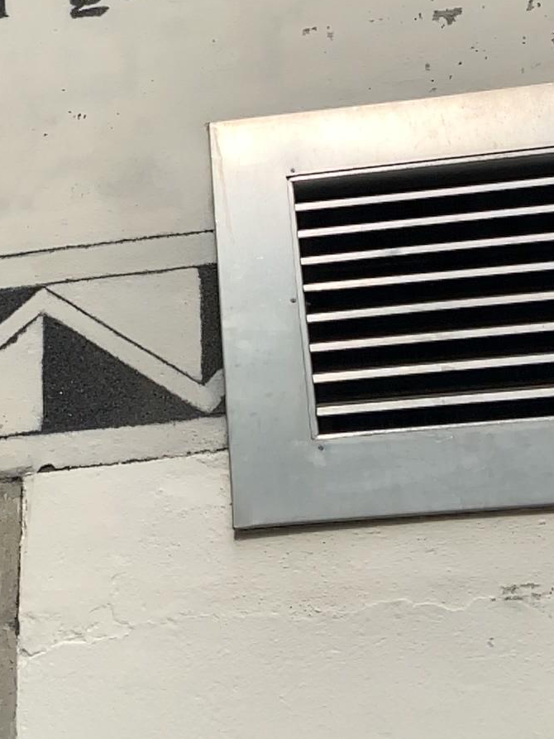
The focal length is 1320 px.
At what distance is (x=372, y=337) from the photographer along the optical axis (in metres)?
1.64

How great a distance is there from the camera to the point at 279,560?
152 centimetres

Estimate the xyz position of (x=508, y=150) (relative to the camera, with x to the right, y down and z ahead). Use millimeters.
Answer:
(300, -282, 1717)

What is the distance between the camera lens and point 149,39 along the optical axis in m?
1.83

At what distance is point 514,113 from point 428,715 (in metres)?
0.75

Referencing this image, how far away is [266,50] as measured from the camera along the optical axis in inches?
71.0

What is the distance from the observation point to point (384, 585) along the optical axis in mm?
1492

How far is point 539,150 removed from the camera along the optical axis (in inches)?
67.4

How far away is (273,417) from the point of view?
156cm

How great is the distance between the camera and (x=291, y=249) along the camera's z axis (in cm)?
169

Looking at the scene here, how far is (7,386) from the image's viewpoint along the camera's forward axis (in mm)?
1646

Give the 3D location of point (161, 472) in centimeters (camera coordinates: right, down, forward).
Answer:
(-14, 12, 158)

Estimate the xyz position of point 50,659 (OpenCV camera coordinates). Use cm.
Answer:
(-25, 32, 151)
